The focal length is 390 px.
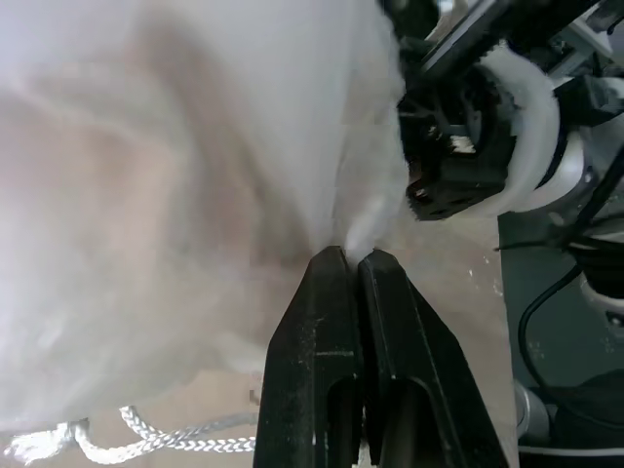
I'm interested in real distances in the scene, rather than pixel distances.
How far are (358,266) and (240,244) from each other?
2.9 cm

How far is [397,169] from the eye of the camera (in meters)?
0.098

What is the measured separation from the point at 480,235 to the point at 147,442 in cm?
27.8

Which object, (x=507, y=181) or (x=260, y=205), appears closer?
(x=260, y=205)

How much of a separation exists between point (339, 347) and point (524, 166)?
4.55 inches

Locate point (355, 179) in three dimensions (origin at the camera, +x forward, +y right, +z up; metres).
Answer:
(0.095, 0.011, 0.014)

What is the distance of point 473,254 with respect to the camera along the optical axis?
0.978 feet

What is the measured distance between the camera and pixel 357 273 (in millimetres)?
84

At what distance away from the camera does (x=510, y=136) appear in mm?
136

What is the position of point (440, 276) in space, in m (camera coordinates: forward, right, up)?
(0.268, 0.089, -0.029)

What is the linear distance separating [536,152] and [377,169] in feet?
0.261

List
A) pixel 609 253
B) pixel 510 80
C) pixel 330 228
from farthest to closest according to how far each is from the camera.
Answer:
pixel 609 253, pixel 510 80, pixel 330 228

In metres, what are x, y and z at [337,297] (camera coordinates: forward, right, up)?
(0.070, 0.005, -0.011)

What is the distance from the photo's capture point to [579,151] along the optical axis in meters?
0.161

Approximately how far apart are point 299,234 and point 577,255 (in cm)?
18.5

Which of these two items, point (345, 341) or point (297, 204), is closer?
point (345, 341)

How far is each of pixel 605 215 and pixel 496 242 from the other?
13.6 cm

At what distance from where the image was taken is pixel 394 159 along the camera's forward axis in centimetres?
9.8

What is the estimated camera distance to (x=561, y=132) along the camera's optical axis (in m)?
0.154

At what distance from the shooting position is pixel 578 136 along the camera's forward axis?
16.0 cm

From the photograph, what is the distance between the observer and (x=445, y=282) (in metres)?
0.269

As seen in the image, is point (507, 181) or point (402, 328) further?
point (507, 181)

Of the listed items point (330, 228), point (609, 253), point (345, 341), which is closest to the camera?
point (345, 341)
